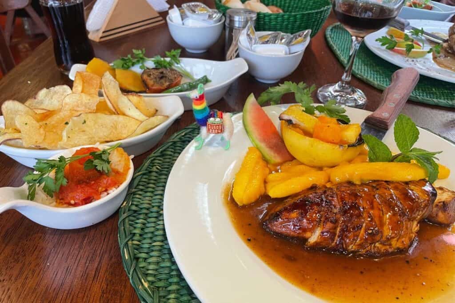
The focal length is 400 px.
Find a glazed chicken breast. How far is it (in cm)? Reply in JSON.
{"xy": [356, 216], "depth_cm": 33.1}
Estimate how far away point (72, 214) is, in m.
0.328
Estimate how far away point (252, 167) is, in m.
0.383
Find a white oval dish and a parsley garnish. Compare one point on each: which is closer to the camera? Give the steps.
White oval dish: pixel (197, 70), depth ≈ 57.5 cm
Parsley garnish: pixel (59, 170), depth ≈ 33.5 cm
Depths: 33.5 < 57.5
Closer to the camera: parsley garnish
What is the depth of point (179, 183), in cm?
36.3
